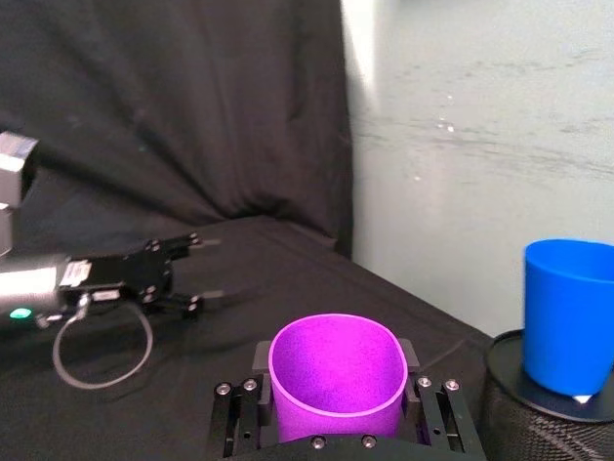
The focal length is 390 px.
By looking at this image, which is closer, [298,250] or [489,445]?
[489,445]

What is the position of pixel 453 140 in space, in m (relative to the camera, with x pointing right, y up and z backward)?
(0.286, 0.177, -0.750)

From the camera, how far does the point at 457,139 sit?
74.0 cm

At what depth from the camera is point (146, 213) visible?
78.5 cm

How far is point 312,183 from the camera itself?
32.92 inches

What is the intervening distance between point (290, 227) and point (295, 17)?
429 mm

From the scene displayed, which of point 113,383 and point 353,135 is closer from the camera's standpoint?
point 113,383

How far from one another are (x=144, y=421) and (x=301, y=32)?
0.708m

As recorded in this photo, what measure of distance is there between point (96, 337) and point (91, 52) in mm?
477

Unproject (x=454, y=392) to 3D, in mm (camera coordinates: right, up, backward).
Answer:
(53, -58, -137)

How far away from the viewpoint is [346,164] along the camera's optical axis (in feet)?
2.858

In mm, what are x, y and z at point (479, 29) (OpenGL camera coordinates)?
(293, 341, -648)

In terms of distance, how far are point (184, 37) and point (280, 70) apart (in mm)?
187

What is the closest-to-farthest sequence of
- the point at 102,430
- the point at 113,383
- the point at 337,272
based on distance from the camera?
the point at 102,430, the point at 113,383, the point at 337,272

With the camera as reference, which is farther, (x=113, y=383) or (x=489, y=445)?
(x=113, y=383)

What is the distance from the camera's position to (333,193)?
2.828 ft

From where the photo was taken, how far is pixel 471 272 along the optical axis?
0.784 m

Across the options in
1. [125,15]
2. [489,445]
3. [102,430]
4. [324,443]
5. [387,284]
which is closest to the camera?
[324,443]

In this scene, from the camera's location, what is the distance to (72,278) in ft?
1.196

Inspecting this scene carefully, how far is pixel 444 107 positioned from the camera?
0.749 m

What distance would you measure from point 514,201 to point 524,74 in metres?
0.207

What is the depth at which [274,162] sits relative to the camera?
0.815 m

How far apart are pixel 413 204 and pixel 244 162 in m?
0.394
